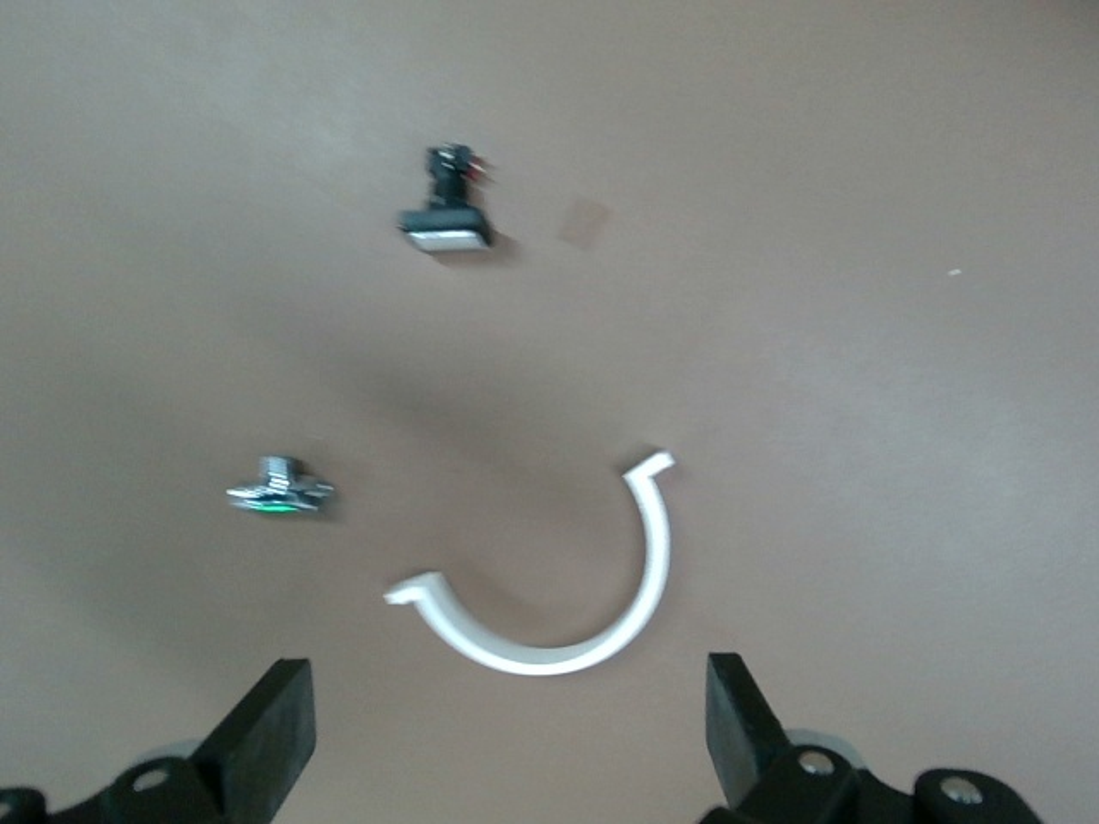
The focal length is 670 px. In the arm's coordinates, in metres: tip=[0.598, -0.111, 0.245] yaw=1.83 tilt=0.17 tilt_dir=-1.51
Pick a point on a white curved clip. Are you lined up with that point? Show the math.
White curved clip: pixel (430, 593)
Going straight down, the gripper lands at: (606, 496)
Error right in the picture ≈ -0.111 m
Error up in the picture ≈ -0.059 m
Picture right, in the arm's axes = (cos(yaw), sin(yaw)) = (cos(1.83), sin(1.83)) = (-0.256, 0.967)
Picture up, in the arm's axes = (-sin(yaw), cos(yaw)) = (-0.967, -0.256)
Move = error right · picture right + error up · picture up = -0.111 · (-0.256, 0.967) + (-0.059) · (-0.967, -0.256) = (0.085, -0.092) m
Goal = tip + move = (0.598, -0.111) + (0.085, -0.092) = (0.683, -0.203) m
Distance to move = √(0.085² + (-0.092)²) = 0.125 m
Lined up (within 0.02 m)? 0.125 ≥ 0.02, so no
